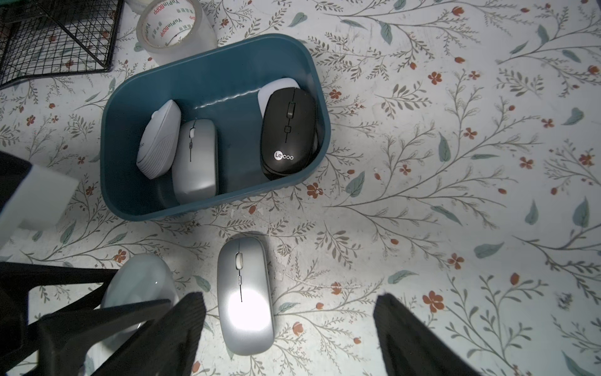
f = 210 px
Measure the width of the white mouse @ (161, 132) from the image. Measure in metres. 0.041 m
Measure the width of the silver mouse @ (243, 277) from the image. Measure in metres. 0.056 m
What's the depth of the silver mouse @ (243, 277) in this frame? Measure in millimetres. 222 mm
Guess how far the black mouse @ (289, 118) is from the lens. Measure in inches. 8.6 in
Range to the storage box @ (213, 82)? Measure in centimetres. 27.4 cm
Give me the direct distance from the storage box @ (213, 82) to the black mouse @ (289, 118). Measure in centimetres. 12.7 cm
